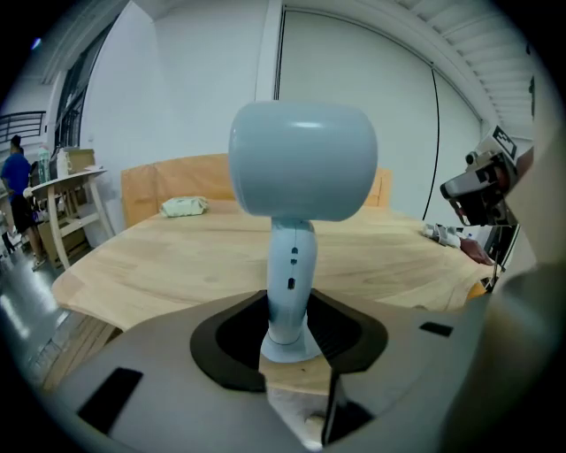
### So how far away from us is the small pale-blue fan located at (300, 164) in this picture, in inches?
2.0 inches.

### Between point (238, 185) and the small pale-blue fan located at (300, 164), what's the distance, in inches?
Best guess: 1.2 inches.

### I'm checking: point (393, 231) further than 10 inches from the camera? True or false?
True.

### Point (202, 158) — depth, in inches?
I'd say 25.9 inches.

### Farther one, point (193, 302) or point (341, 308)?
Farther: point (193, 302)

